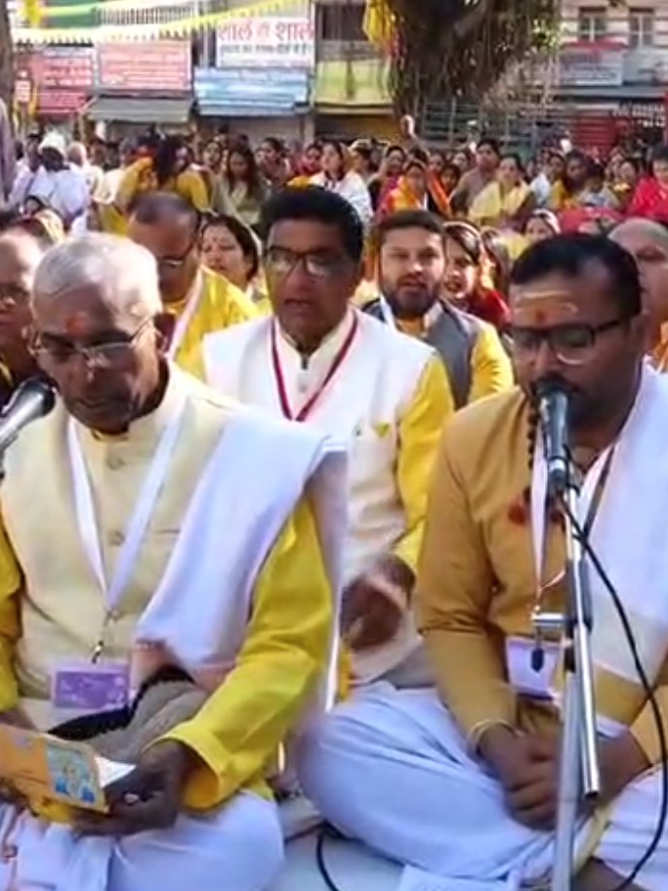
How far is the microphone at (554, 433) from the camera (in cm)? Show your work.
Edges: (550, 382), (556, 499)
Real size across the line of sight ≈ 16.1 cm
Apparent size = √((556 - 550)² + (499 - 382)²) = 117 px
Focal length ≈ 1860 px
Depth = focal length · real size / apparent size = 1860 · 16.1 / 117 = 255.9 cm
